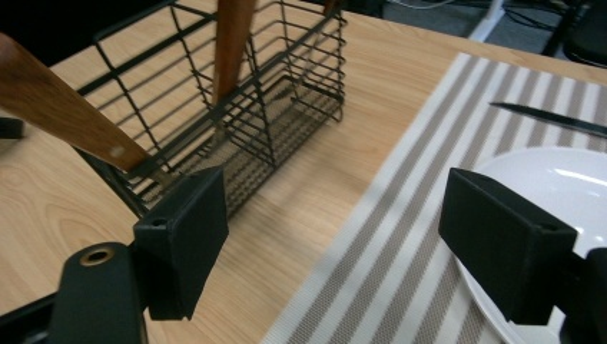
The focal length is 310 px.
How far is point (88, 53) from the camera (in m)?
0.475
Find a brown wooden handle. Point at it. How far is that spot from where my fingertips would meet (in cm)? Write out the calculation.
Where the fingertips would meet: pixel (327, 195), depth ≈ 11.2 cm
Brown wooden handle: pixel (39, 98), depth ≈ 8.7 cm
Ahead = object depth - fingertip depth = 8.7 - 11.2 = -2.5 cm
Right of the fingertips ≈ -8.3 cm
Down from the fingertips ≈ -2.9 cm
Straight-line distance = √(ahead² + right² + down²) = √((-2.5)² + (-8.3)² + (-2.9)²) = 9.1 cm
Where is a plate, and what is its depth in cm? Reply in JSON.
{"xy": [557, 175], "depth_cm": 26.1}
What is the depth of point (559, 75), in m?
0.356
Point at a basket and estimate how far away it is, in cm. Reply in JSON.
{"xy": [287, 75], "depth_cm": 34.4}
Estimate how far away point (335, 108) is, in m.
0.351
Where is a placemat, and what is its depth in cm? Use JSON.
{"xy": [382, 294], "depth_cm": 22.1}
